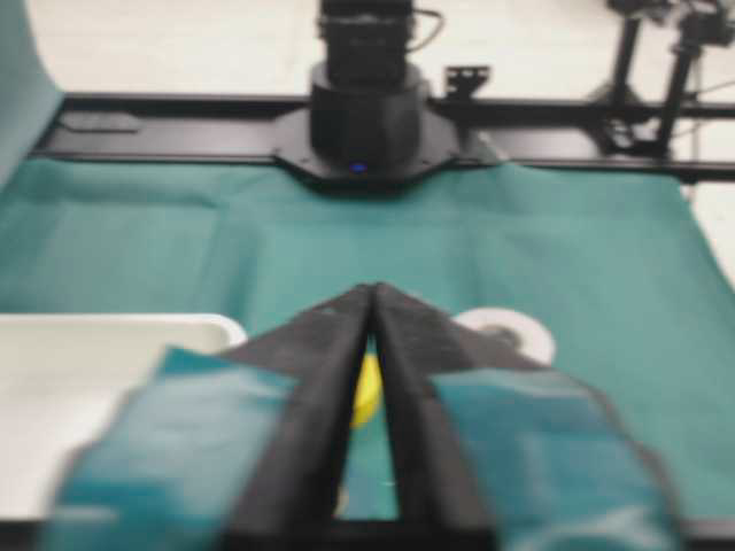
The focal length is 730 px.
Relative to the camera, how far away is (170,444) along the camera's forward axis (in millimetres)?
72

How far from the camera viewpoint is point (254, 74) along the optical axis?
2688 millimetres

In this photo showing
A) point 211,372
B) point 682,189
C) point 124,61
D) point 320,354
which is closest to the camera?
point 211,372

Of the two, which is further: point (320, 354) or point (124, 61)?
point (124, 61)

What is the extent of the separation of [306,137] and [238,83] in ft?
6.275

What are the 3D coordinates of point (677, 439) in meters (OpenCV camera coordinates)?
(0.215, 0.113, 0.487)

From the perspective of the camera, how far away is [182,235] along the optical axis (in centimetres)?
69.3

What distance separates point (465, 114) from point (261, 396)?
879mm

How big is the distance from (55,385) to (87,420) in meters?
0.047

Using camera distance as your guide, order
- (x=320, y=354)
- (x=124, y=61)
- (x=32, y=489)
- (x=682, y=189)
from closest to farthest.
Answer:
(x=320, y=354) → (x=32, y=489) → (x=682, y=189) → (x=124, y=61)

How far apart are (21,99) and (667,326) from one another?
2.436ft

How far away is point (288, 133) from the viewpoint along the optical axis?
828mm

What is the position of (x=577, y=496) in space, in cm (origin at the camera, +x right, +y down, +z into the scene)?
(2.1, 2.2, 6.9)

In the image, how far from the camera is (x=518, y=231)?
69.5 cm

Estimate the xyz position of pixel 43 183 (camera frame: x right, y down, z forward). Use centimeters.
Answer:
(-33.0, -9.2, 77.0)

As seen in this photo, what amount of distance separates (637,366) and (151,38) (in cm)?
287.1

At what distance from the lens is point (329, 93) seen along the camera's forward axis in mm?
748

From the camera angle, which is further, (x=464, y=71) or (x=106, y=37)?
(x=106, y=37)

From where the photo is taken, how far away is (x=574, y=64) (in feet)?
9.056

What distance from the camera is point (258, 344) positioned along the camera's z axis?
11.4 cm

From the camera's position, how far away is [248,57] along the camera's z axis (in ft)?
9.224

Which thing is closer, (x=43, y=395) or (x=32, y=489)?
(x=32, y=489)

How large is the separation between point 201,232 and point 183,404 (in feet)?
2.077
